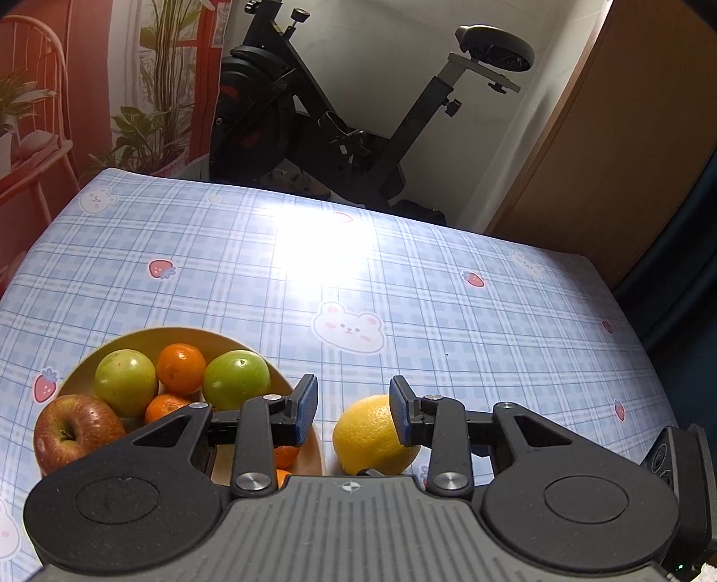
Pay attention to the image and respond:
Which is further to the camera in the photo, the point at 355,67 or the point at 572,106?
the point at 355,67

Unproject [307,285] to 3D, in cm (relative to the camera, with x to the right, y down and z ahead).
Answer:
(-4.2, -1.6, 31.4)

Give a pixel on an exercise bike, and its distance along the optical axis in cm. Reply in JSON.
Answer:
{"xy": [341, 134], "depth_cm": 71.3}

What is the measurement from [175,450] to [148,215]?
34.3 centimetres

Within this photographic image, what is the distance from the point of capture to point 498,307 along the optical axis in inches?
14.53

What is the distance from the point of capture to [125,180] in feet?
1.162

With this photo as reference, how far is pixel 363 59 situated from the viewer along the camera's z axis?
0.949 m

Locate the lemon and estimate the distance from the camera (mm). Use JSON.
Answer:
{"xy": [365, 437], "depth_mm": 183}

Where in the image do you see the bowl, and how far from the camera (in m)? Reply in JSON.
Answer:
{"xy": [179, 334], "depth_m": 0.216}

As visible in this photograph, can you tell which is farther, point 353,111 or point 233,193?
point 353,111

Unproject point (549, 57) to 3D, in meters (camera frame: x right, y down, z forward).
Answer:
(0.563, -0.701, 0.632)

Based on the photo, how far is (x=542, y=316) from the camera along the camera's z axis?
0.381m

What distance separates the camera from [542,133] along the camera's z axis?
47.8 cm

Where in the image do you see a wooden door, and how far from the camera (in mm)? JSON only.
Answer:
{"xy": [605, 157], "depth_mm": 421}

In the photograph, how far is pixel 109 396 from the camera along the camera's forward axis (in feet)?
0.524

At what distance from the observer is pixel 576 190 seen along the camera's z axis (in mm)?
487

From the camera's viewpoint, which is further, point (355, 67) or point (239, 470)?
point (355, 67)

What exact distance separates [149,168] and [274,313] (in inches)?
29.84

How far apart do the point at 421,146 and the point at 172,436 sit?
4.061 ft

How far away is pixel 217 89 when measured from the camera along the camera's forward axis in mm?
792

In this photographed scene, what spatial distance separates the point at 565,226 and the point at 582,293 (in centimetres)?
16.0
